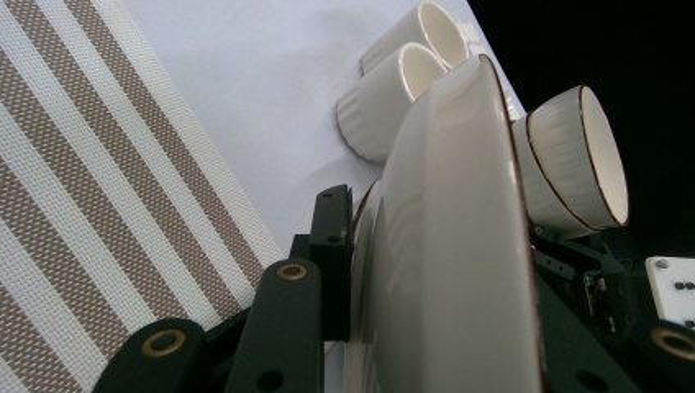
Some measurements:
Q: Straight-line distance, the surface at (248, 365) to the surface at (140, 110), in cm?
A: 16.8 cm
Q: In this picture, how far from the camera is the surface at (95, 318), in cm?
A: 14.5 cm
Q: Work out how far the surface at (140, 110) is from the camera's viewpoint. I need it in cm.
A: 17.9 cm
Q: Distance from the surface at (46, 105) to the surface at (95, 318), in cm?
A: 9.5 cm
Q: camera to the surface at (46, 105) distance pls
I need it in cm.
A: 15.4 cm
